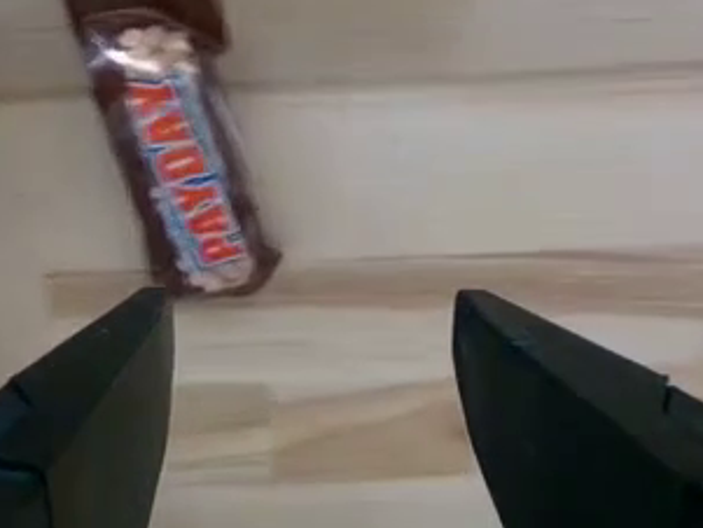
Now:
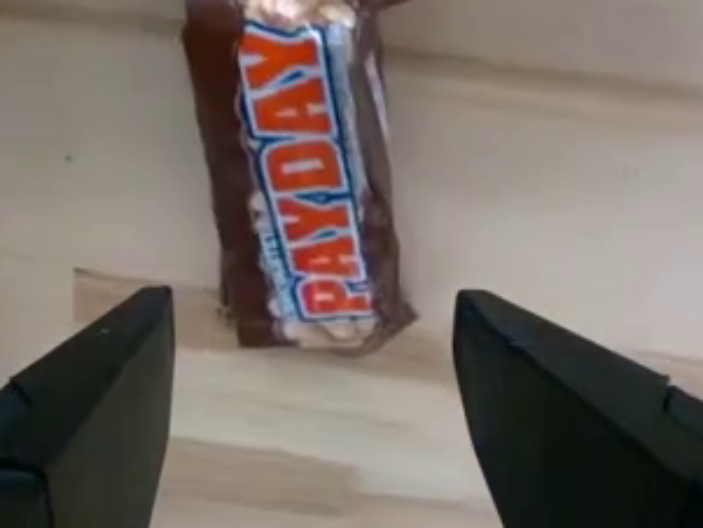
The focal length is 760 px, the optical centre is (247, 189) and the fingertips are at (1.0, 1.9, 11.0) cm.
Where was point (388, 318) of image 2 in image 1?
[262, 259]
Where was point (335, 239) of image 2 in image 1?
[211, 207]
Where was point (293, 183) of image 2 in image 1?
[176, 175]
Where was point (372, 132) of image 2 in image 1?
[221, 134]
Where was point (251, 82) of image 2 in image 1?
[138, 116]
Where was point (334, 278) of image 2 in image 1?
[216, 234]
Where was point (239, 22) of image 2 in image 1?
[123, 80]
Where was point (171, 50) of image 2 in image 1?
[85, 106]
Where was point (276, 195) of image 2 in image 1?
[167, 185]
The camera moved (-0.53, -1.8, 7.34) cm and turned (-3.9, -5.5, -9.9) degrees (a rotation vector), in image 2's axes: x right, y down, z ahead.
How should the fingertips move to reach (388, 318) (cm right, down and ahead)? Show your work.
In image 1: (262, 259)
Lens distortion: small
Without the rotation = (262, 259) rotated by (3.9, 5.5, 9.9) degrees = (327, 215)
Disparity in y = 215 - 318 = -103 px
Pixels from centre = 215 - 189 = 26 px
Depth = (focal length · move down - pixels from centre · move ahead) / disparity = (760 · (-1.8) - 26 · 7.34) / (-103) = (-1368 - 190.84) / (-103) = -1558.84 / (-103) = 15.1 cm
Right of the camera = (x - centre x) · depth / focal length = (388 - 247) · 15.1 / 760 = 2.8 cm
Down from the camera = (y - centre y) · depth / focal length = (318 - 189) · 15.1 / 760 = 2.6 cm
Offset = (right, down, depth) - fingertips = (2.8, 2.6, 15.1) - (1.0, 1.9, 11.0) = (1.8, 0.7, 4.1) cm
Between the fingers? no
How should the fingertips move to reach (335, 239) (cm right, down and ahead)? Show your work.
In image 1: (211, 207)
Lens distortion: small
Without the rotation = (211, 207) rotated by (3.9, 5.5, 9.9) degrees = (286, 155)
Disparity in y = 155 - 239 = -84 px
Pixels from centre = 155 - 189 = -34 px
Depth = (focal length · move down - pixels from centre · move ahead) / disparity = (760 · (-1.8) - (-34) · 7.34) / (-84) = (-1368 - (-249.56)) / (-84) = -1118.44 / (-84) = 13.3 cm
Right of the camera = (x - centre x) · depth / focal length = (335 - 247) · 13.3 / 760 = 1.5 cm
Down from the camera = (y - centre y) · depth / focal length = (239 - 189) · 13.3 / 760 = 0.9 cm
Offset = (right, down, depth) - fingertips = (1.5, 0.9, 13.3) - (1.0, 1.9, 11.0) = (0.5, -1.0, 2.3) cm
Between the fingers? no
